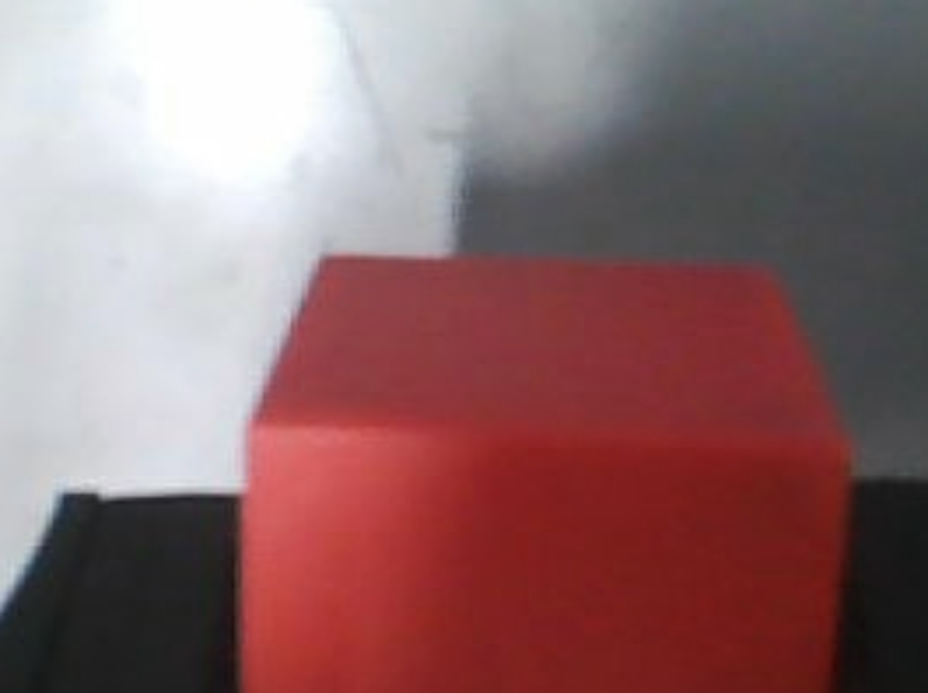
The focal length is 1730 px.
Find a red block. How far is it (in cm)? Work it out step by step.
Position in the image: (548, 502)
Edge pixels: (244, 601), (835, 620)
Size in pixels = √((835 − 244)² + (620 − 601)²) = 591 px
True size ≈ 3.5 cm
Depth = focal length × true size ÷ size in pixels = 1730 × 3.5 ÷ 591 = 10.2 cm
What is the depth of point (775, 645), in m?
0.103
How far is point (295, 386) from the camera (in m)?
0.104
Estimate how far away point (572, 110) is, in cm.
19.6
